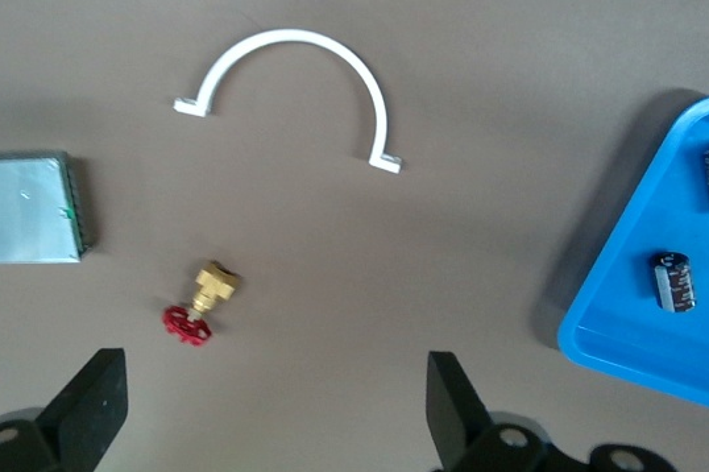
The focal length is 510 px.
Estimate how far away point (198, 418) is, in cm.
56.2
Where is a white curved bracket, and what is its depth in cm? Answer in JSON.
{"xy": [186, 106], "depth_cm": 43.0}
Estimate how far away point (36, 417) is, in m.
0.115
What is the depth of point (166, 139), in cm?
46.6
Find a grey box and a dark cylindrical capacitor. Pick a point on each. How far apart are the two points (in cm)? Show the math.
Grey box: pixel (7, 208), depth ≈ 45.5 cm
Dark cylindrical capacitor: pixel (671, 268), depth ≈ 44.0 cm
Offset in the image plane ≈ 58.8 cm
Depth offset = 45.5 − 44.0 = 1.5 cm
Straight-line distance = √(offset in the image plane² + depth offset²) = √(58.8² + 1.5²) = 58.8 cm
